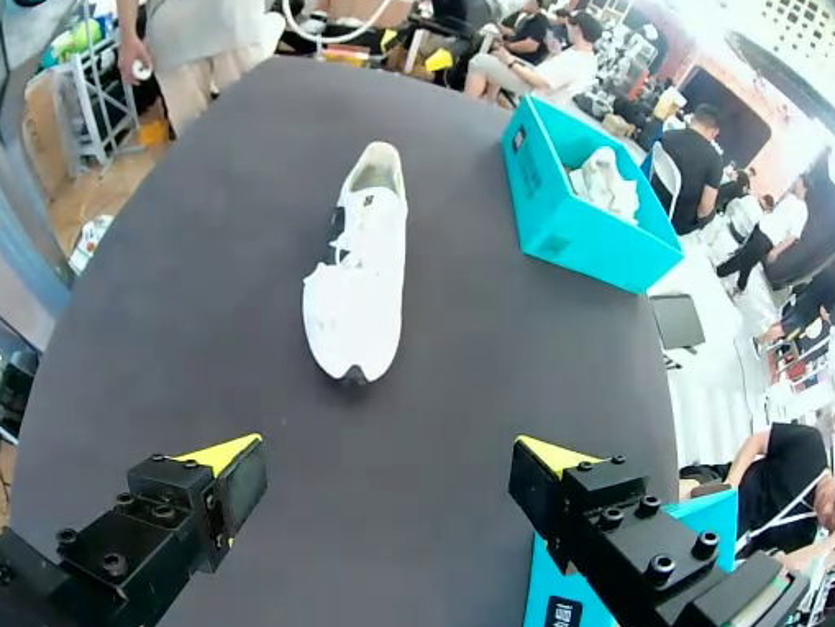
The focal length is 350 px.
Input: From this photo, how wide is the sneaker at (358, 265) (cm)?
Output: That'd be about 8.8 cm.
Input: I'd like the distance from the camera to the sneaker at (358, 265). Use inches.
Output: 13.7 in or so.
